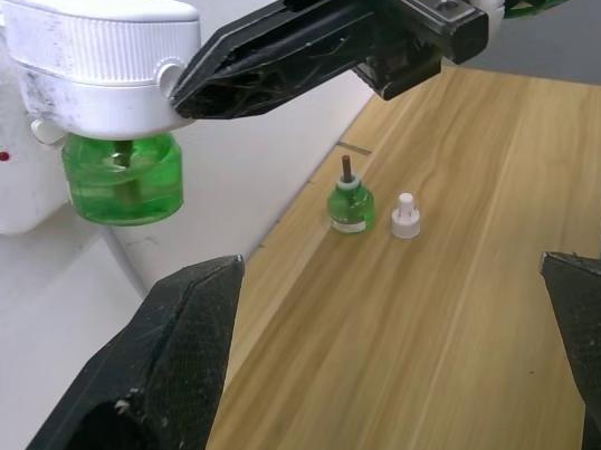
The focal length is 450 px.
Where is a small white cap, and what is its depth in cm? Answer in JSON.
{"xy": [404, 216], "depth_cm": 41.0}
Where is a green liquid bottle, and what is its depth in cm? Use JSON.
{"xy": [124, 180], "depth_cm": 15.9}
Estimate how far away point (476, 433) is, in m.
0.289
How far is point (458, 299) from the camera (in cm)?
36.5
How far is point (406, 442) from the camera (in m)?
0.290
